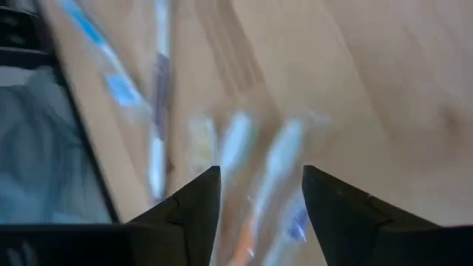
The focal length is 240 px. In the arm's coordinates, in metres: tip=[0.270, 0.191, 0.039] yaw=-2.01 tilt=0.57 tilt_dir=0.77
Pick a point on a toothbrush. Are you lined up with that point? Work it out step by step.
Toothbrush: at (284, 151)
Going straight down, the gripper lands at: (281, 160)
Gap right in the image ≈ 0.002 m
Gap up in the image ≈ 0.004 m
Image right, in the arm's axes = (cos(yaw), sin(yaw)) = (cos(-2.01), sin(-2.01)) = (-0.425, -0.905)
Image up, in the arm's axes = (-sin(yaw), cos(yaw)) = (0.905, -0.425)
Move = gap right × image right + gap up × image up = 0.002 × (-0.425, -0.905) + 0.004 × (0.905, -0.425) = (0.003, -0.004) m
Goal = tip + move = (0.270, 0.191) + (0.003, -0.004) = (0.273, 0.187) m
Distance to move = √(0.003² + (-0.004)²) = 0.005 m
Lined up (within 0.02 m)? 0.005 < 0.02, so yes
